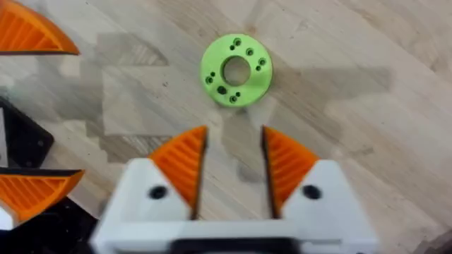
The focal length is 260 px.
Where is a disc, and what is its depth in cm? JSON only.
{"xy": [236, 69], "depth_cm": 33.2}
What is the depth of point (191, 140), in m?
0.174
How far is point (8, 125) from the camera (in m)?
0.379
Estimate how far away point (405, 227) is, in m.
0.339
